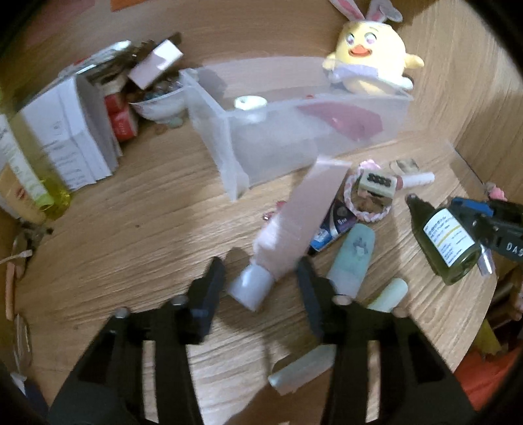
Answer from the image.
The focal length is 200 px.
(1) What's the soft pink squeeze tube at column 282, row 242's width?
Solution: About 1.2 inches across.
